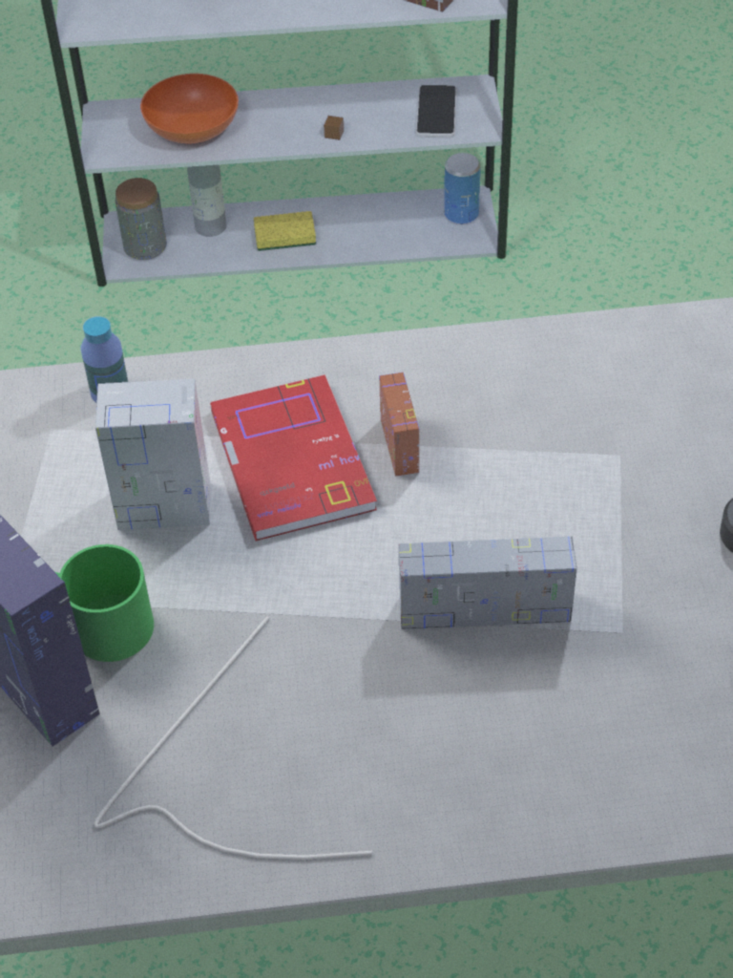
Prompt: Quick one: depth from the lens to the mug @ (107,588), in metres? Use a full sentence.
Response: The distance from the camera to the mug @ (107,588) is 1.73 metres.

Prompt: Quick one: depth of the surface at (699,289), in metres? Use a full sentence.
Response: The distance from the camera to the surface at (699,289) is 3.06 metres.

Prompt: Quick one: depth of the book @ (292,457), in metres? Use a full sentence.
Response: The distance from the camera to the book @ (292,457) is 1.84 metres.

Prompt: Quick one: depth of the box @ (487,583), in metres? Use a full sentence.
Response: The distance from the camera to the box @ (487,583) is 1.65 metres.

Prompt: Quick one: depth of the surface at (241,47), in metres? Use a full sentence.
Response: The distance from the camera to the surface at (241,47) is 3.58 metres.

